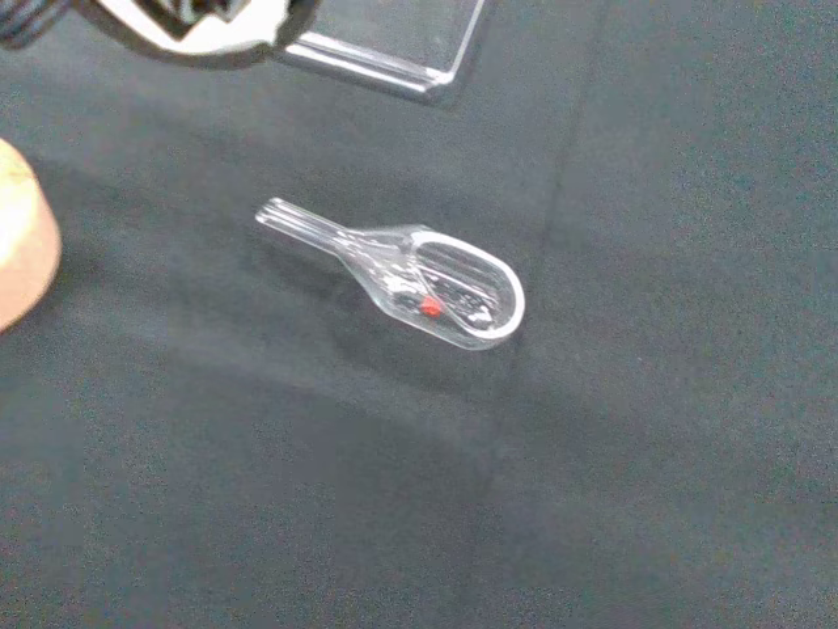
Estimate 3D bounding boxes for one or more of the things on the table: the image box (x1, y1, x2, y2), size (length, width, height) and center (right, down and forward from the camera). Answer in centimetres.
1. clear plastic scoop: [257, 198, 525, 350], [10.6, 3.1, 2.5], [-1.1, -2.0, 29.9] cm

